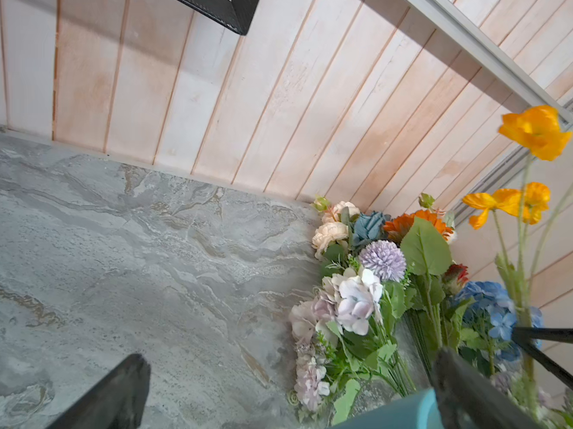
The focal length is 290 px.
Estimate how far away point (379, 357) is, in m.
0.33
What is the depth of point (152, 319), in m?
0.31
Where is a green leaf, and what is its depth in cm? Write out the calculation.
Location: (424, 248)
Endpoints: (412, 225), (437, 274)
Size in pixels = √((437 − 412)² + (274 − 225)²) = 55 px
True size ≈ 8.0 cm
Depth = focal length × true size ÷ size in pixels = 290 × 8.0 ÷ 55 = 42.2 cm
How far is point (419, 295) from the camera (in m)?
0.45
